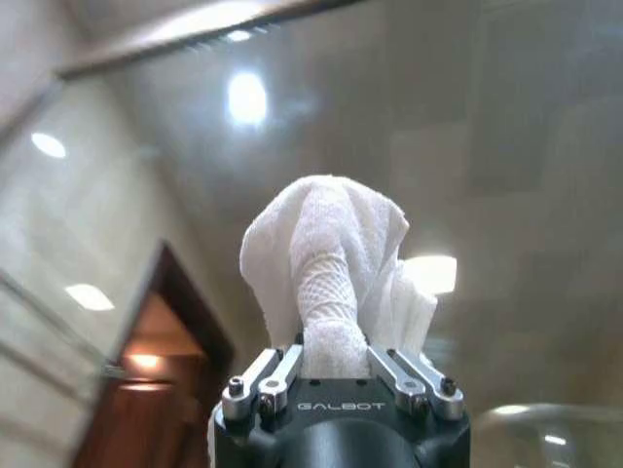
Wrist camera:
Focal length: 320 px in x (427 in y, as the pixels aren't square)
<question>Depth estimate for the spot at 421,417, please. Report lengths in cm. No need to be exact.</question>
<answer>12 centimetres</answer>
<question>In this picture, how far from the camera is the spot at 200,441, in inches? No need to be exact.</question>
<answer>64 inches</answer>
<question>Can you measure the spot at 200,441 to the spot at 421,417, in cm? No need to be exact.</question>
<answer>181 centimetres</answer>
